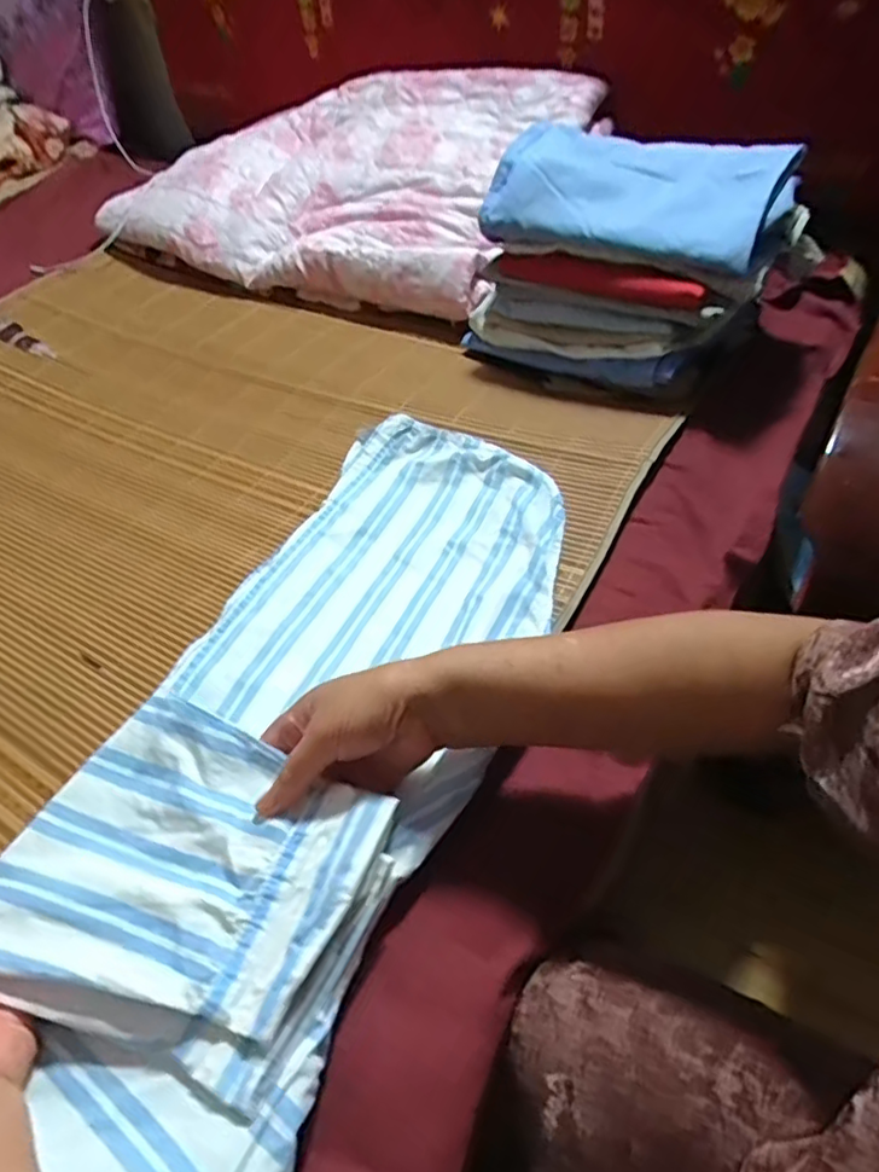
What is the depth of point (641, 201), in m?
0.704
